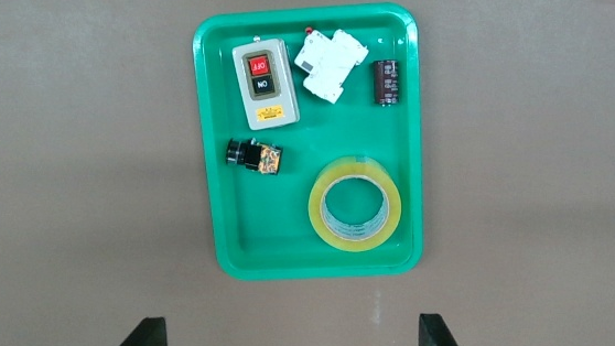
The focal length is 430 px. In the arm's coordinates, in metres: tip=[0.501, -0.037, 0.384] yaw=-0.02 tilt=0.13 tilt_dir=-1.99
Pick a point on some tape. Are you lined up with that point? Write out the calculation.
Tape: pixel (354, 203)
Spot straight below the gripper: (329, 148)
Offset right in the image ≈ 0.031 m
Offset up in the image ≈ -0.073 m
Image right, in the arm's axes = (cos(yaw), sin(yaw)) = (cos(-0.02), sin(-0.02)) = (1.000, -0.020)
Image up, in the arm's axes = (-sin(yaw), cos(yaw)) = (0.020, 1.000)
Move = offset right × image right + offset up × image up = 0.031 × (1.000, -0.020) + (-0.073) × (0.020, 1.000) = (0.030, -0.074) m
Target = tip + move = (0.501, -0.037) + (0.030, -0.074) = (0.531, -0.111) m
Length of the move = √(0.030² + (-0.074)²) = 0.080 m
Lined up (within 0.02 m)? 0.080 ≥ 0.02, so no
